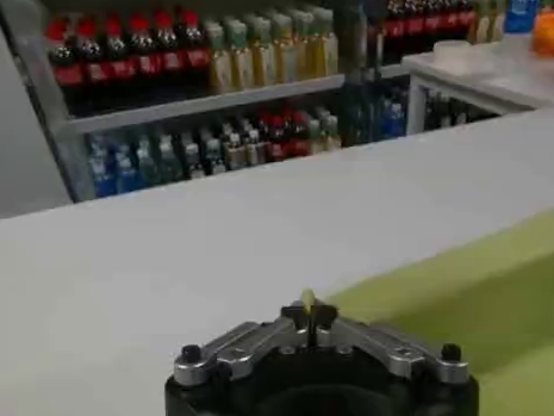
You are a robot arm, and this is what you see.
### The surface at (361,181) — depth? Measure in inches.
Close to 21.2 inches.

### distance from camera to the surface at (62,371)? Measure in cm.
Maybe 31.5 centimeters.

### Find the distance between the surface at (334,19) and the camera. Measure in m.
1.285 meters or so.

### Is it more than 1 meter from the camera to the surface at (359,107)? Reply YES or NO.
YES

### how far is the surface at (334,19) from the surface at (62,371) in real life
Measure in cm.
Estimated: 127.5 centimeters.

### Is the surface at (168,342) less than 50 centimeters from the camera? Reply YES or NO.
YES

